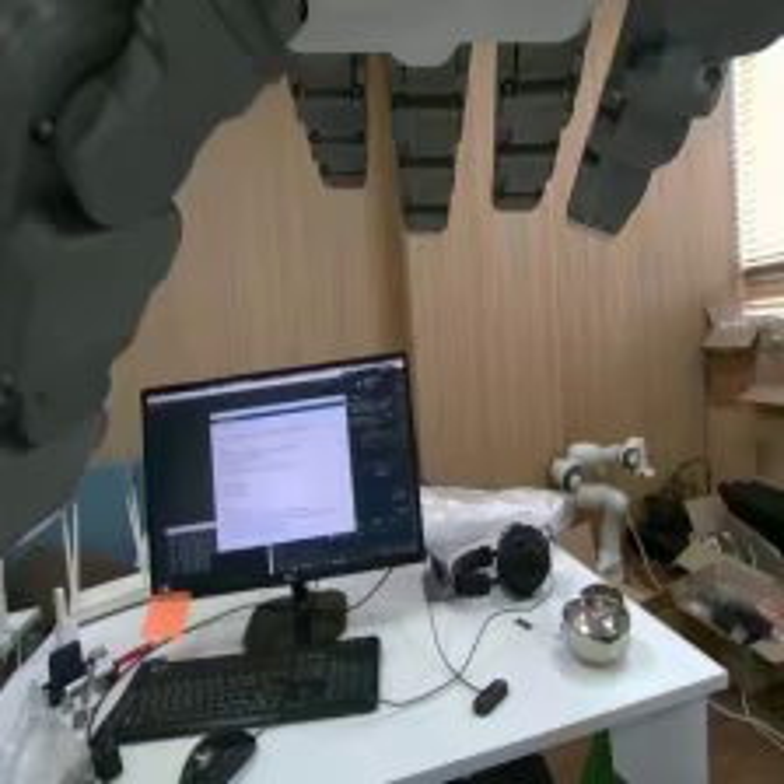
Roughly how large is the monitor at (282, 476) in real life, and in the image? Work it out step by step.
Real size ≈ 53.8 cm
Edge pixels: (148, 494), (415, 460)
Size in the image = sqrt((415 - 148)^2 + (494 - 460)^2) = 269 px
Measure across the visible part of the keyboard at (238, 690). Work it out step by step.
Real size ≈ 43.5 cm
Edge pixels: (117, 706), (377, 673)
Size in the image = sqrt((377 - 117)^2 + (706 - 673)^2) = 262 px
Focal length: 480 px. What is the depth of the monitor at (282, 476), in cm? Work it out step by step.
Depth = focal length * real size / size in the image = 480 * 53.8 / 269 = 96.0 cm
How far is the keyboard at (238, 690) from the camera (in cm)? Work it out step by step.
Depth = focal length * real size / size in the image = 480 * 43.5 / 262 = 79.7 cm
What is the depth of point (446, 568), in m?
1.083
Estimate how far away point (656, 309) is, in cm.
299.8
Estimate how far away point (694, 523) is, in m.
2.425
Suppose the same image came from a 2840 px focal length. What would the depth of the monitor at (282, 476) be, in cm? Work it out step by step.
Depth = focal length * real size / size in the image = 2840 * 53.8 / 269 = 568.0 cm
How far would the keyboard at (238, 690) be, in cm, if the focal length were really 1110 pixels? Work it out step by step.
Depth = focal length * real size / size in the image = 1110 * 43.5 / 262 = 184.3 cm
